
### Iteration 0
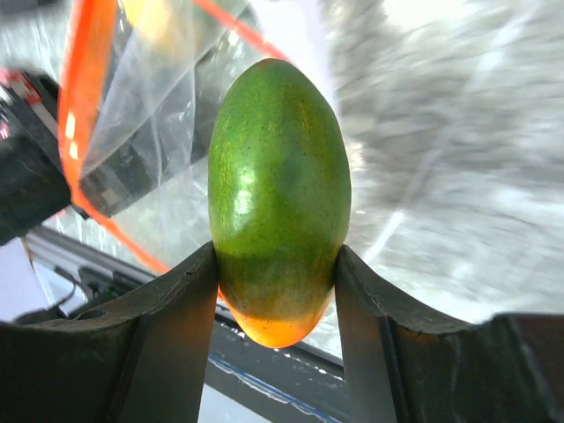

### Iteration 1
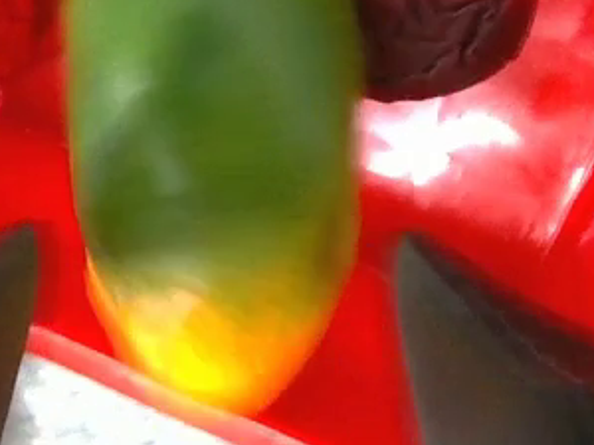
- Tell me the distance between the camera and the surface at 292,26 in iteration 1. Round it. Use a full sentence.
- The surface at 292,26 in iteration 1 appears at a camera distance of 12 centimetres.
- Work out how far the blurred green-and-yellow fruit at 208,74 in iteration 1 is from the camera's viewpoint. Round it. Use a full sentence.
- The estimated depth of the blurred green-and-yellow fruit at 208,74 in iteration 1 from the camera is 12 centimetres.
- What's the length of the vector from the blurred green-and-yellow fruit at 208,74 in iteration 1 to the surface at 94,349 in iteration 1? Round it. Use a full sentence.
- The real-world distance between the blurred green-and-yellow fruit at 208,74 in iteration 1 and the surface at 94,349 in iteration 1 is approximately 12 centimetres.
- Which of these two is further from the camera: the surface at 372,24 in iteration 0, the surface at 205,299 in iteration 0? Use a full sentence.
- Looking at the surface at 372,24 in iteration 0 and the surface at 205,299 in iteration 0, the one further back is the surface at 372,24 in iteration 0.
